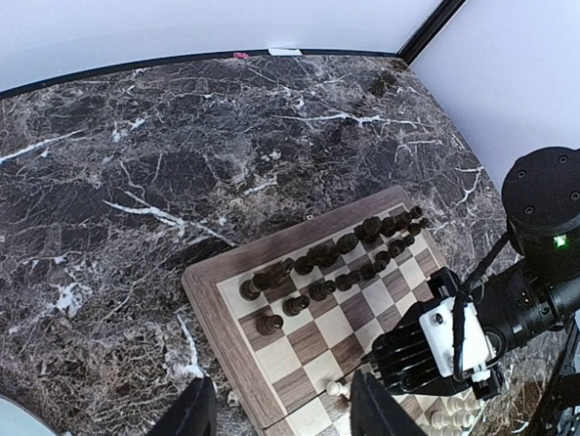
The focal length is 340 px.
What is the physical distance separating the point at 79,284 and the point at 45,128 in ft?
0.561

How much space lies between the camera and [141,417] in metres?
0.211

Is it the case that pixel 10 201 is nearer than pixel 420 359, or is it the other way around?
pixel 420 359

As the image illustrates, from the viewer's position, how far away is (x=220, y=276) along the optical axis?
26.6 centimetres

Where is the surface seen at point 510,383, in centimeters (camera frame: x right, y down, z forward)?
(33.2, 24.7, 38.6)

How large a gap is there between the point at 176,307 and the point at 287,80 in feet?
1.119

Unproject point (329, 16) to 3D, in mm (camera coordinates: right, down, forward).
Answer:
(70, -341, 496)

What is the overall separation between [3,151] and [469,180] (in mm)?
682

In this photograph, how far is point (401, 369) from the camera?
0.487 ft

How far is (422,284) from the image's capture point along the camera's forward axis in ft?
1.160

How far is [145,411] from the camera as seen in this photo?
0.215 m

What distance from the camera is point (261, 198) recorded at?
0.345 m

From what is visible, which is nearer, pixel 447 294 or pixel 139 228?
pixel 447 294

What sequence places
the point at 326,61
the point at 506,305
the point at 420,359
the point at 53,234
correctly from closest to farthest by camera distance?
1. the point at 420,359
2. the point at 506,305
3. the point at 53,234
4. the point at 326,61

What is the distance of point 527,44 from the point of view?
496 mm

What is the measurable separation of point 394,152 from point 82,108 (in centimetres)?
42.2

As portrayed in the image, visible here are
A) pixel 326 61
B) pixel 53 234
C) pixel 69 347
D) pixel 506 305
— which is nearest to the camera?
pixel 506 305

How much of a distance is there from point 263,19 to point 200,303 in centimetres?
40.6

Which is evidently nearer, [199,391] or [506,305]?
[199,391]

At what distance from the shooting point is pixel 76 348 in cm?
21.3

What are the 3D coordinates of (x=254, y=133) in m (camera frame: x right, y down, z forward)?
(-0.041, -0.098, 0.380)

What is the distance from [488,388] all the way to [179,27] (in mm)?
496

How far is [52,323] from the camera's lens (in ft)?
0.694
